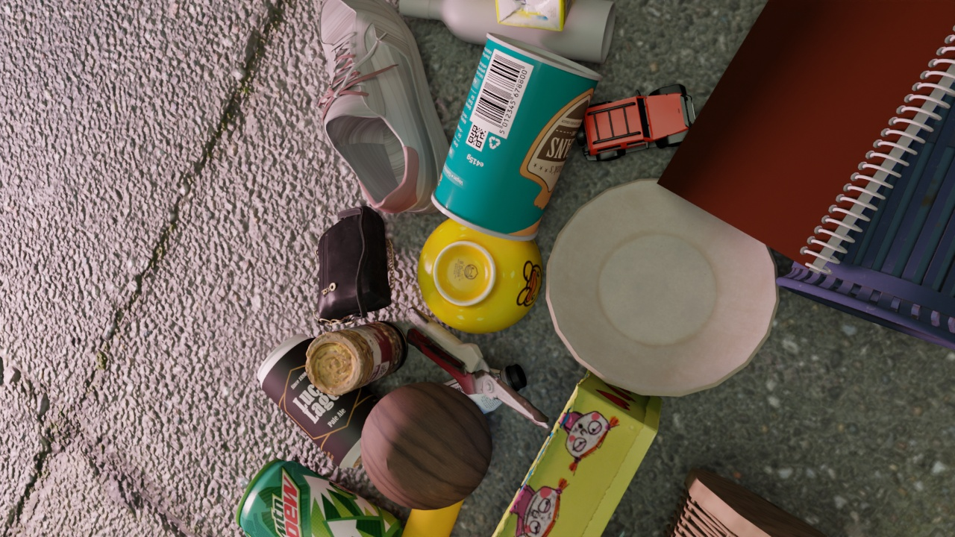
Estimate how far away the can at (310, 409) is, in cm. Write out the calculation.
Endpoints: (262, 362), (361, 463)
Actual size ≈ 13.7 cm
Size in the image = √((361 - 262)² + (463 - 362)²) = 141 px
Focal length ≈ 680 px
Distance = focal length × actual size / size in the image = 680 × 13.7 / 141 = 66.1 cm
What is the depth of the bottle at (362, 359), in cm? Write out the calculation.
Endpoints: (306, 374), (404, 335)
Actual size ≈ 9.8 cm
Size in the image = √((404 - 306)² + (374 - 335)²) = 105 px
Distance = focal length × actual size / size in the image = 680 × 9.8 / 105 = 63.5 cm
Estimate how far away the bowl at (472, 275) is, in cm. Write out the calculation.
Endpoints: (416, 275), (543, 275)
Actual size ≈ 11.5 cm
Size in the image = 543 - 416 = 127 px
Distance = focal length × actual size / size in the image = 680 × 11.5 / 127 = 61.6 cm
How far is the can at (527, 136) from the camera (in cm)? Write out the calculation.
Endpoints: (544, 50), (472, 227)
Actual size ≈ 16.2 cm
Size in the image = √((544 - 472)² + (227 - 50)²) = 191 px
Distance = focal length × actual size / size in the image = 680 × 16.2 / 191 = 57.7 cm
